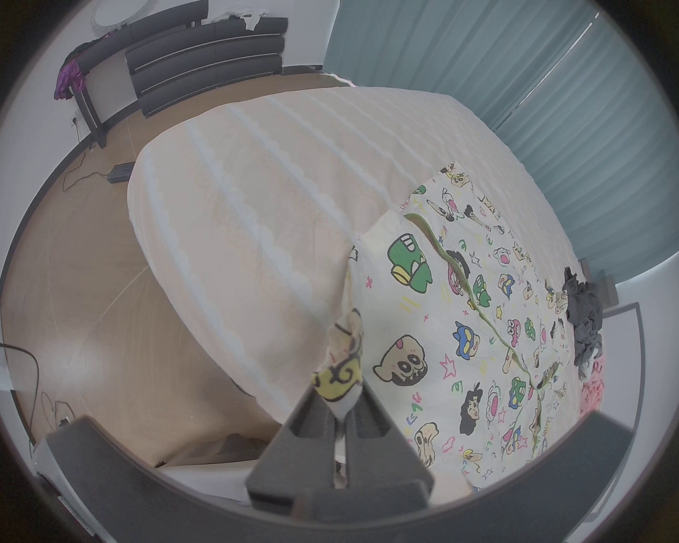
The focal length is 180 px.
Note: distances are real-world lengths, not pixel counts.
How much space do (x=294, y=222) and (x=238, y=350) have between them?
12.8 centimetres

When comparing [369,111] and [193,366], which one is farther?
[193,366]

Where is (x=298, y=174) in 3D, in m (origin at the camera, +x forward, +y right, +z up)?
(0.198, -0.048, 0.115)

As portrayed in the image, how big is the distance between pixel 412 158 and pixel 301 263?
28.2 cm

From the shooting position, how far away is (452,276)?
19.0 cm

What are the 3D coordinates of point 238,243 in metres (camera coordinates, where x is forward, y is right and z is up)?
(0.152, -0.091, 0.026)

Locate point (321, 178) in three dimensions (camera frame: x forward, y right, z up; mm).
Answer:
(204, -22, 112)

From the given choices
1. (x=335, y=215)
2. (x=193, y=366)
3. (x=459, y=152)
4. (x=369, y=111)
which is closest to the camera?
(x=335, y=215)

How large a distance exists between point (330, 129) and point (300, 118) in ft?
0.18

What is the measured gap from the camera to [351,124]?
272mm

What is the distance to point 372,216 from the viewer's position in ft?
0.67

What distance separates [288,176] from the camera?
193mm

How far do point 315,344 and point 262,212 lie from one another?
0.432ft

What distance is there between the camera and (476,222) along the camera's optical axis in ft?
0.80

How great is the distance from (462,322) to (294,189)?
0.777ft

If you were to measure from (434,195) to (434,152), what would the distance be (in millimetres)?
182

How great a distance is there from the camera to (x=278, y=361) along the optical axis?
13.5cm

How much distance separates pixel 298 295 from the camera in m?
0.15

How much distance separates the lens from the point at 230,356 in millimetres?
142

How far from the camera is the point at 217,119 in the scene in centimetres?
19.9

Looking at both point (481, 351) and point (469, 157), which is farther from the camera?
point (469, 157)

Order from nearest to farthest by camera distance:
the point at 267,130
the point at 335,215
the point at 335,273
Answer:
the point at 335,273 < the point at 335,215 < the point at 267,130

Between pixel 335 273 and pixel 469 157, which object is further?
pixel 469 157
